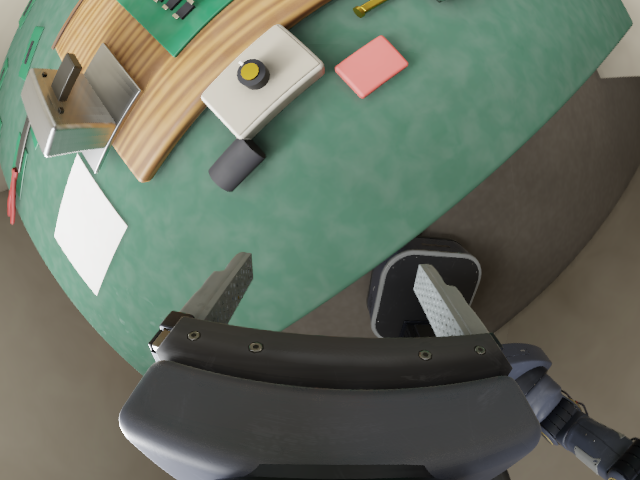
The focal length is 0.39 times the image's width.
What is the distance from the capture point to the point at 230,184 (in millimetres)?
325

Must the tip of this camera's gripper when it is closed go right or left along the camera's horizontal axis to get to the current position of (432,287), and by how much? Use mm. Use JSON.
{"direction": "right", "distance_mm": 55}

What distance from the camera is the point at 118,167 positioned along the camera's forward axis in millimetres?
354

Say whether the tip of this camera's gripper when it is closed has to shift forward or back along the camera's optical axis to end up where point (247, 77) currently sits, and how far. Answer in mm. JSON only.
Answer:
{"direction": "forward", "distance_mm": 76}

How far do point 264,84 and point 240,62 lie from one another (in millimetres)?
43

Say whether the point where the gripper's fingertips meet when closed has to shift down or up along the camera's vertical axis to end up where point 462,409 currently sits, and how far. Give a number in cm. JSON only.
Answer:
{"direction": "down", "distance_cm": 2.1}

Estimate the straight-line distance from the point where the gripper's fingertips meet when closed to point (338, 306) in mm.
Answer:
1203

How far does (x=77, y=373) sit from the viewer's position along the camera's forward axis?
755 mm

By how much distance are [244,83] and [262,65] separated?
3.0 cm

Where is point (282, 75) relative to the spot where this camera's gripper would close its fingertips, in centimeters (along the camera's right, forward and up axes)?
(-5.7, 9.8, 22.5)

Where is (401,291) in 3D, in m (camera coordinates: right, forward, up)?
(0.336, 0.975, -0.212)

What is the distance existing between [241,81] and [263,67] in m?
0.031

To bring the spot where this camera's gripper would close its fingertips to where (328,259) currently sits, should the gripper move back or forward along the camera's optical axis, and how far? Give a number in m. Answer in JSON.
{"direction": "forward", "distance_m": 0.236}

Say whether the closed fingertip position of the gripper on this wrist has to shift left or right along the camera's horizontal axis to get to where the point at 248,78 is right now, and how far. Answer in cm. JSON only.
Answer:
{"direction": "left", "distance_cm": 9.3}

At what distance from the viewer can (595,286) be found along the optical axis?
2.843 ft

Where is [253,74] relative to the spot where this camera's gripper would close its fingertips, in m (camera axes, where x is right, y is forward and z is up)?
(-0.087, 0.075, 0.212)

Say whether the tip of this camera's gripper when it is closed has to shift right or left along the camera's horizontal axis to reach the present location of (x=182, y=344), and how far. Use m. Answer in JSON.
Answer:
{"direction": "left", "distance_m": 0.051}

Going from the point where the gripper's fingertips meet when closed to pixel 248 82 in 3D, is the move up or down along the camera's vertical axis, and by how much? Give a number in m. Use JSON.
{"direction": "up", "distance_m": 0.206}

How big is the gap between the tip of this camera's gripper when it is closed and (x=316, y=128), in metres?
0.244

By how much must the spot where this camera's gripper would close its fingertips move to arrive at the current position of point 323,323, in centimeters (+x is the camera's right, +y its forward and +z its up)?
(1.0, 119.9, -45.2)
